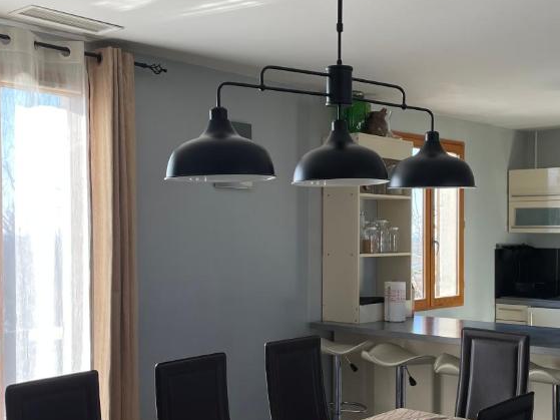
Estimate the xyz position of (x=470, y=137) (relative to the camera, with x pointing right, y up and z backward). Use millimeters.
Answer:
(1568, 591, -6615)

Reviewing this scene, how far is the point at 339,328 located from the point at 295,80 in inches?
61.4

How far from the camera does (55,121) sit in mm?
3809

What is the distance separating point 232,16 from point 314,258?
212 cm

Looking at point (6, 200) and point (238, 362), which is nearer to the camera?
point (6, 200)

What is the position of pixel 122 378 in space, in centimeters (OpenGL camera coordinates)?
(-78, -83, -397)

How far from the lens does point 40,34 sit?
382 centimetres

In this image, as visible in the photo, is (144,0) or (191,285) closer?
(144,0)

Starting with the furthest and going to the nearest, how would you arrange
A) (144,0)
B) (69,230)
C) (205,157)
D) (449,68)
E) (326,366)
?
(326,366) → (449,68) → (69,230) → (144,0) → (205,157)

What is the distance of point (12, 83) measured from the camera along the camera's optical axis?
3667mm

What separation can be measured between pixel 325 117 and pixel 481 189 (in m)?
2.04

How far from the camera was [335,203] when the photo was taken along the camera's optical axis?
17.2 ft

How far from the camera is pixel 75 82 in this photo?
387cm

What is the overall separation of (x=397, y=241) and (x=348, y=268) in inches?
22.8

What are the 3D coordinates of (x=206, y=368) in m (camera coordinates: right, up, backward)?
(-0.29, -0.62, -3.13)

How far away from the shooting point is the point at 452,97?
551 cm

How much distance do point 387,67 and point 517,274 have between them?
348cm

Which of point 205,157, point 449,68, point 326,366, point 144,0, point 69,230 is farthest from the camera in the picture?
point 326,366

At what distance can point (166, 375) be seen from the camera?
2976mm

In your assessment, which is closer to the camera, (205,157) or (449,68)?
(205,157)

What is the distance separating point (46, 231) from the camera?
3.77 metres

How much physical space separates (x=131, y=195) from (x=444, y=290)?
3207 millimetres

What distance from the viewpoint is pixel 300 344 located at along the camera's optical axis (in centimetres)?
353
